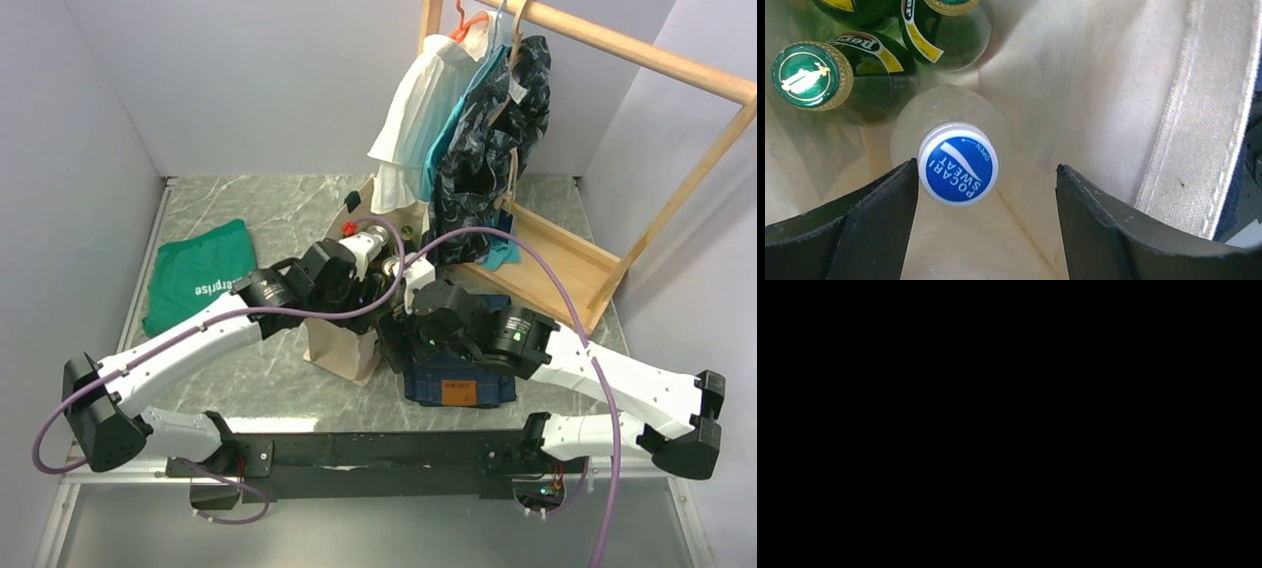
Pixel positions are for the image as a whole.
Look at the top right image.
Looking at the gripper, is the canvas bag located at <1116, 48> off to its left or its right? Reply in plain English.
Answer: Right for the canvas bag located at <1116, 48>.
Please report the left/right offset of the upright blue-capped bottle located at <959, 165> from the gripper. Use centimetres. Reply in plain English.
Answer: My estimate is 0.9 centimeters left.
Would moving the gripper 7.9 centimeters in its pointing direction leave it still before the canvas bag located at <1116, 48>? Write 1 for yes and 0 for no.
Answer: 0
